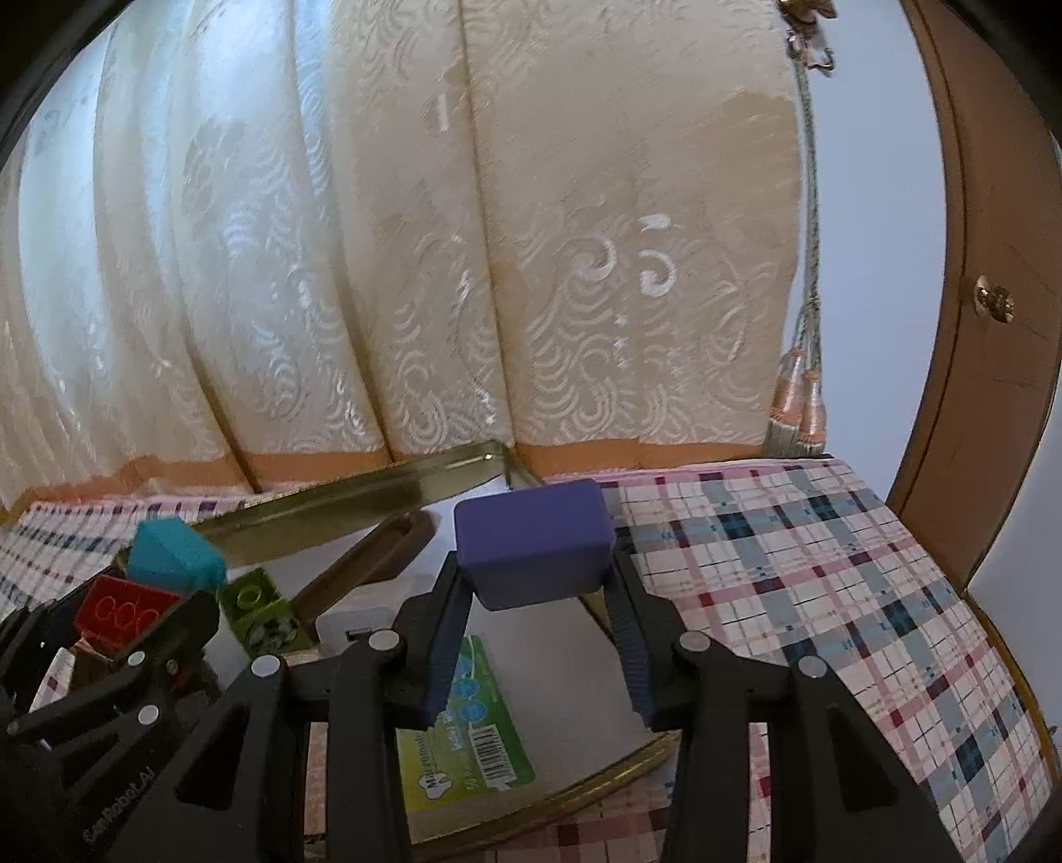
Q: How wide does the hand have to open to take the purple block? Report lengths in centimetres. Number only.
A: 3.9
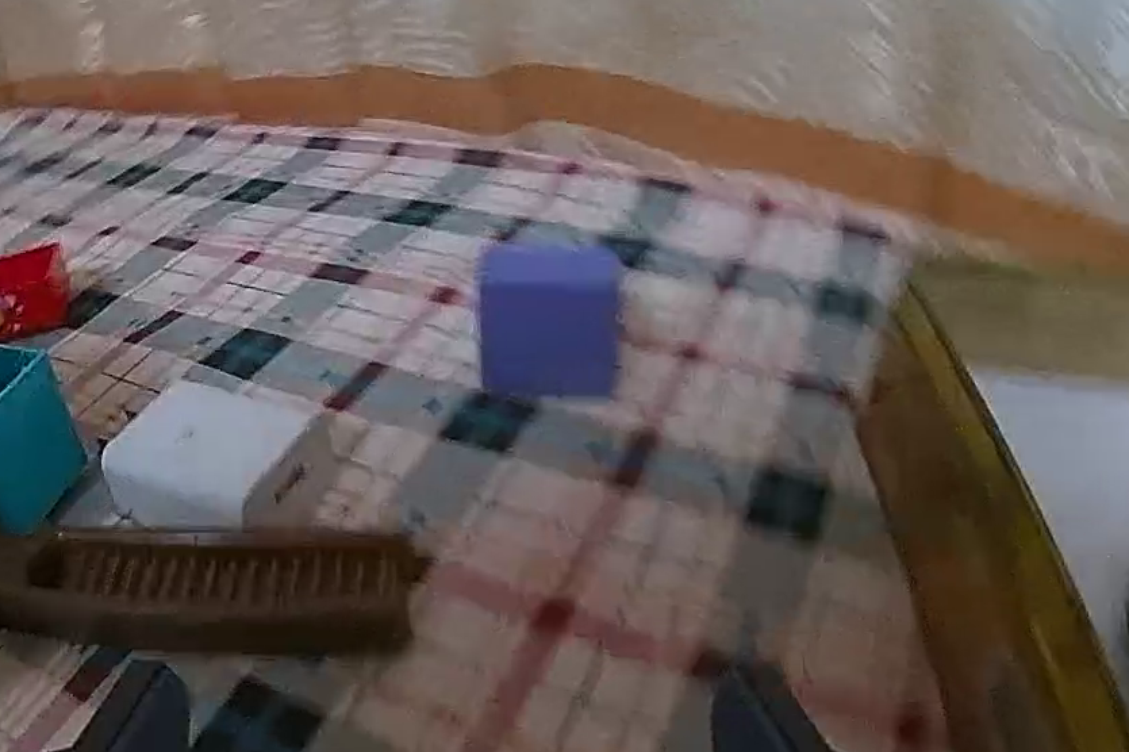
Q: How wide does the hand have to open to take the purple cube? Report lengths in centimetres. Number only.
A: 3.7
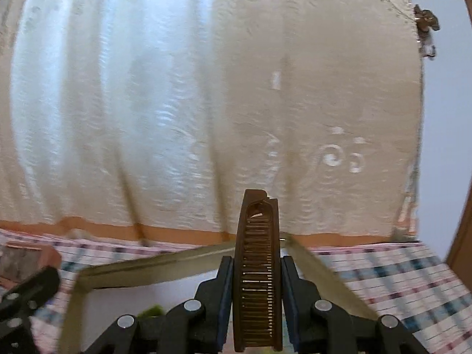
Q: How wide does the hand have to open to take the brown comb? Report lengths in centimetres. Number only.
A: 2.3
